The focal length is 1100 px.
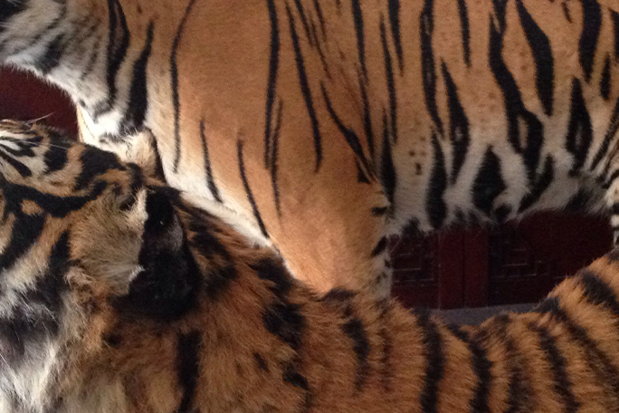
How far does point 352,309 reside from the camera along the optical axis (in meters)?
1.57

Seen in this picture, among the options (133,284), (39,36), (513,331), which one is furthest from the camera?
(39,36)

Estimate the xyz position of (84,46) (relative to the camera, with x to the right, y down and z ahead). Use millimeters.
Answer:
(-540, -383, 2728)

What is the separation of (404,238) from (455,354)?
3410mm

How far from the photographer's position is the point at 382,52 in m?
2.99

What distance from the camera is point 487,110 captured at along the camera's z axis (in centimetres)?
298

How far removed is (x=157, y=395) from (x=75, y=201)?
265mm

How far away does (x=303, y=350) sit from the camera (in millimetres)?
1461

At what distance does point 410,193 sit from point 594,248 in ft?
6.80

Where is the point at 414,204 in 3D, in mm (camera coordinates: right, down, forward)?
(293, -6, 3045)

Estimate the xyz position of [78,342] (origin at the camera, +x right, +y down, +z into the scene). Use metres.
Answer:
(-0.29, 0.17, 1.39)

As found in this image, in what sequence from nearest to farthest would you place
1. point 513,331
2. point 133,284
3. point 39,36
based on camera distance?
1. point 133,284
2. point 513,331
3. point 39,36

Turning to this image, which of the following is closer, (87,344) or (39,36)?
(87,344)

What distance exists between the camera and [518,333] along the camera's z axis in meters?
1.60

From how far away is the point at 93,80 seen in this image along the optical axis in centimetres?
277

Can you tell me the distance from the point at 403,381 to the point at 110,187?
1.52 feet

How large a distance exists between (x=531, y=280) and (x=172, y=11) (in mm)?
2812

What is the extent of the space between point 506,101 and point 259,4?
0.71m

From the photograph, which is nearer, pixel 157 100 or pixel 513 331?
pixel 513 331

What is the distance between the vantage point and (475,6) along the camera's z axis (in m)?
3.03

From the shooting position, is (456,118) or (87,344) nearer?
(87,344)

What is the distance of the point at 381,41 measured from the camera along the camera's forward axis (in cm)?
300

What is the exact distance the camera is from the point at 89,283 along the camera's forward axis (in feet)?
4.51
